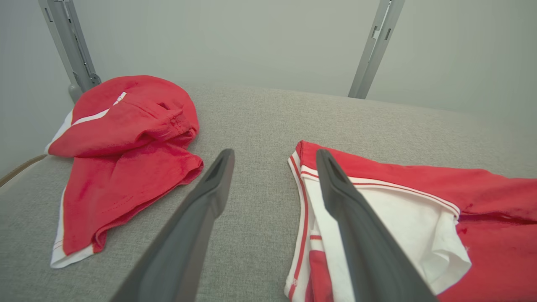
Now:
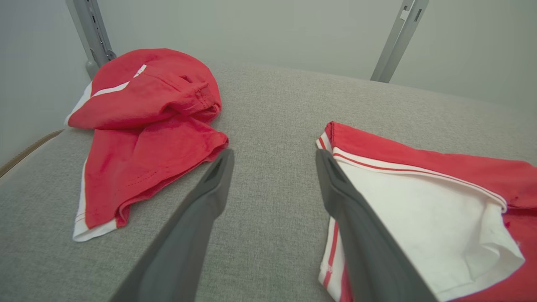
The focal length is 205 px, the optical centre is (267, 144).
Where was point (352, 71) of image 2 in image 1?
[331, 87]
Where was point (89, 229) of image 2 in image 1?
[67, 255]
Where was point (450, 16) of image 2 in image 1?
[417, 34]
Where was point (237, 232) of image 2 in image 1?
[209, 251]
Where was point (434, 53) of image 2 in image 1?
[405, 68]
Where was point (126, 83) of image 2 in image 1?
[106, 110]
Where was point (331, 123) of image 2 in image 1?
[301, 142]
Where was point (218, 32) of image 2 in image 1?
[201, 54]
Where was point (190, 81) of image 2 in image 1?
[167, 108]
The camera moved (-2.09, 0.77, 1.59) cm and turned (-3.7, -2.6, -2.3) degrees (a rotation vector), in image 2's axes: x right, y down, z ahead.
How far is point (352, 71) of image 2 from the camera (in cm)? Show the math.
Same point in image 1: (331, 87)
Lens distortion: small
With the camera's turn undone = (331, 87) rotated by (3.7, 2.6, 2.3) degrees = (345, 74)
Parallax in x = 345 - 352 = -7 px, too small to triangulate
Depth ≈ 73.0 cm
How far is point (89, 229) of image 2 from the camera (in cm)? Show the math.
Same point in image 1: (67, 255)
Lens distortion: too large to triangulate
Depth ≈ 15.2 cm
